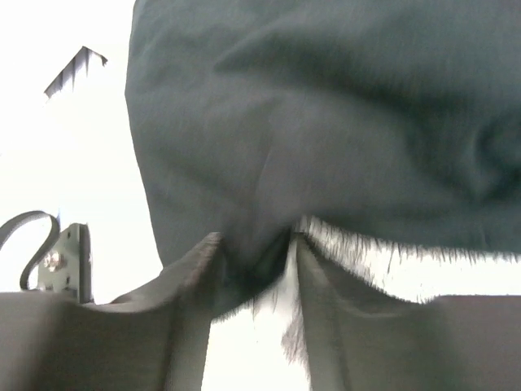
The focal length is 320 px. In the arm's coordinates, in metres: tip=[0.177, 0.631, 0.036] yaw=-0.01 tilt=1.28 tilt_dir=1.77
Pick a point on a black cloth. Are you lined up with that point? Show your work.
Black cloth: at (366, 116)
Going straight down, the gripper lands at: (257, 240)
Gap right in the picture ≈ 0.057 m
Gap up in the picture ≈ 0.045 m
Picture right, in the arm's axes = (cos(yaw), sin(yaw)) = (cos(-0.01), sin(-0.01)) = (1.000, -0.010)
Picture up, in the arm's axes = (-sin(yaw), cos(yaw)) = (0.010, 1.000)
Move = gap right × picture right + gap up × picture up = 0.057 × (1.000, -0.010) + 0.045 × (0.010, 1.000) = (0.057, 0.044) m
New position = tip + move = (0.177, 0.631) + (0.057, 0.044) = (0.234, 0.675) m
Length of the move = √(0.057² + 0.044²) = 0.072 m
Lined up (within 0.02 m)? 0.072 ≥ 0.02, so no
